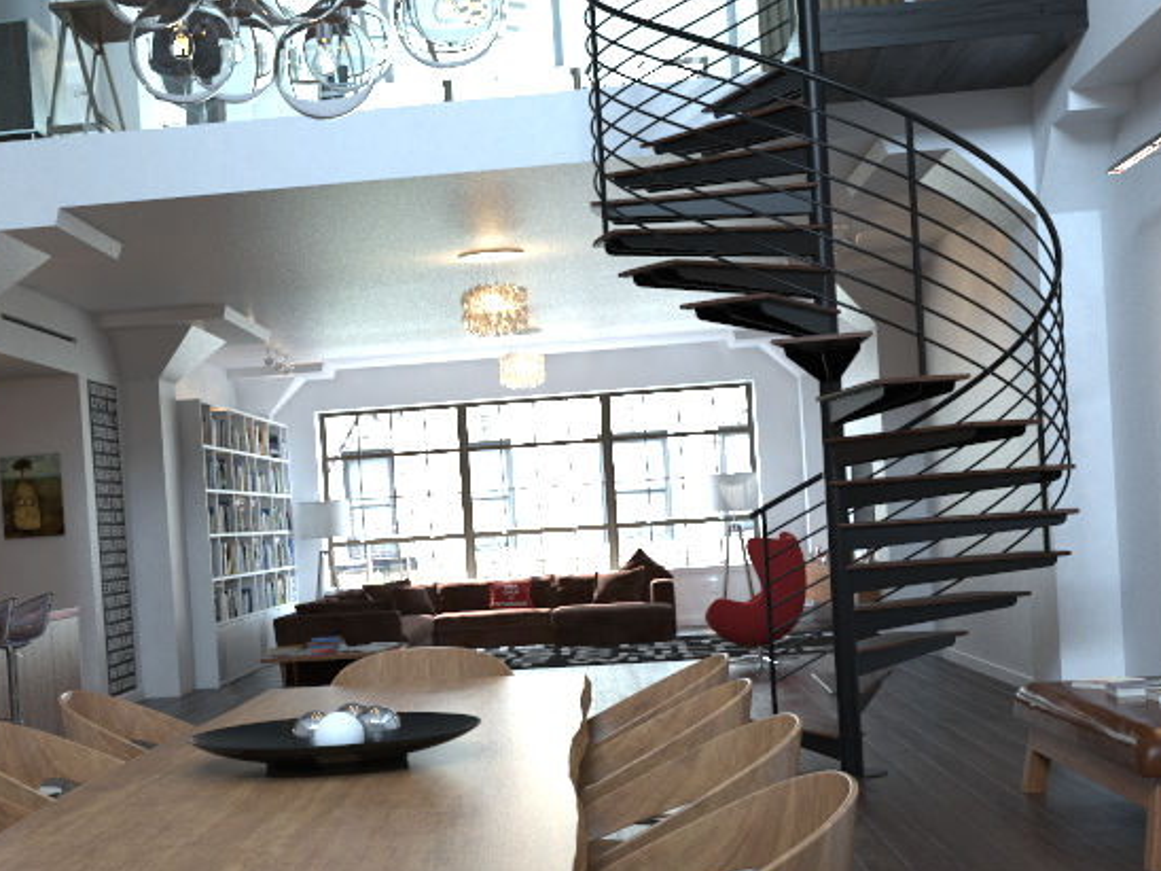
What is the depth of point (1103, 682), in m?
7.042
